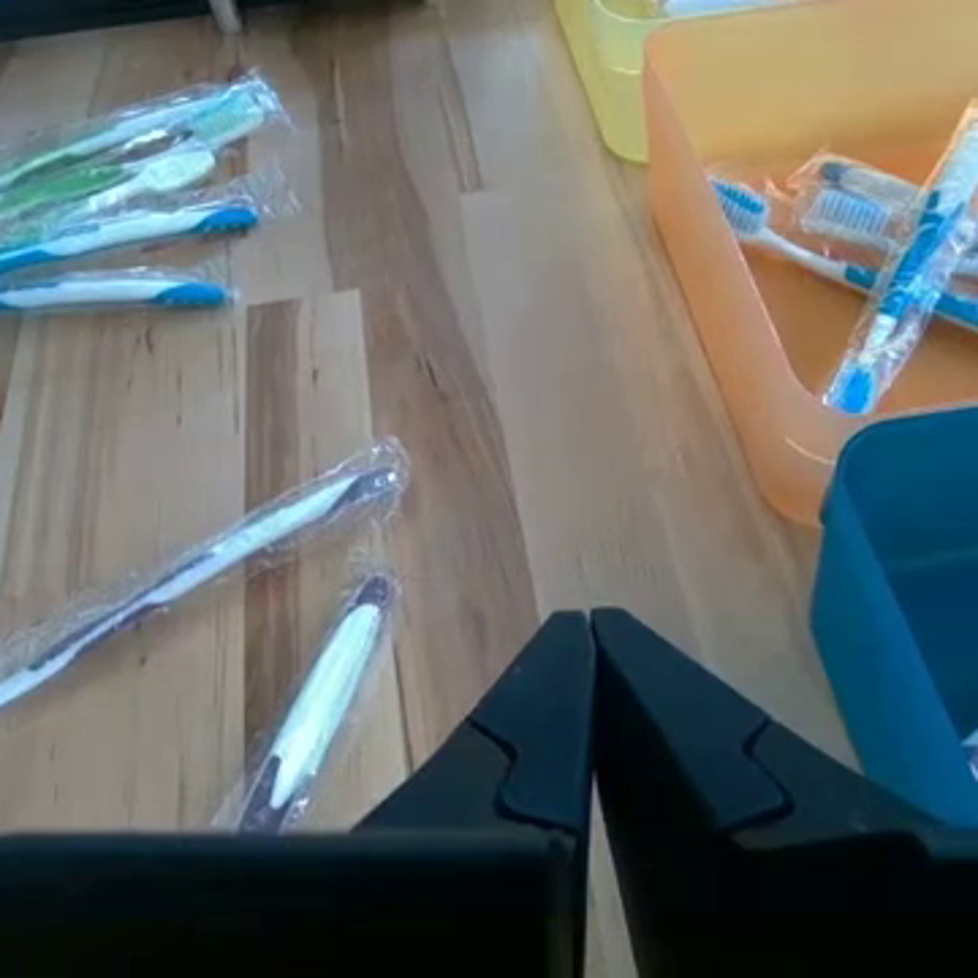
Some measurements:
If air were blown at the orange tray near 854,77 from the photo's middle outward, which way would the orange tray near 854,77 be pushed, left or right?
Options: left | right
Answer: right
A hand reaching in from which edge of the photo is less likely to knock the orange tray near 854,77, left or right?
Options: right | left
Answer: left
